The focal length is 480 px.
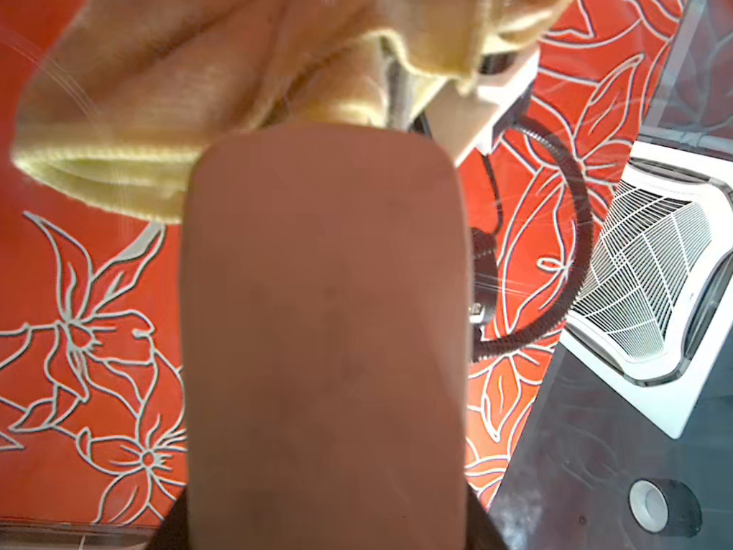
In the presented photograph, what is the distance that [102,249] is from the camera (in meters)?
0.647

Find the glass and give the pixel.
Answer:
(227, 45)

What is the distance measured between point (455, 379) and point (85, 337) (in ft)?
2.458

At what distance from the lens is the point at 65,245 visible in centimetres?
63.4

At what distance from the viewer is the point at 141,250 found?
0.660 metres

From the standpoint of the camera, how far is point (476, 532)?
0.282 ft

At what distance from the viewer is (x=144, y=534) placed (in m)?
0.822

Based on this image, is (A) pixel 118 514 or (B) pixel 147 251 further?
(A) pixel 118 514

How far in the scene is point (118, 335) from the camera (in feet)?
2.285

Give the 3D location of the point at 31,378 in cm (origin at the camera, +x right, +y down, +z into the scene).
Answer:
(-49.4, 14.1, 68.7)

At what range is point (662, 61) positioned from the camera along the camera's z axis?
751 millimetres

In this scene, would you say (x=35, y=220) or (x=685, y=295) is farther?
(x=685, y=295)

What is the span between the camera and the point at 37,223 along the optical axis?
61.5cm

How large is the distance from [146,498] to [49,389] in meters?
0.232

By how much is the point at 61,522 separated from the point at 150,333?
338 mm

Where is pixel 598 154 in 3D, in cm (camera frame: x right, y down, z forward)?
(36.3, -18.3, 78.0)

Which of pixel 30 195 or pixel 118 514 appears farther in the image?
pixel 118 514

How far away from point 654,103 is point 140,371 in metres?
0.884
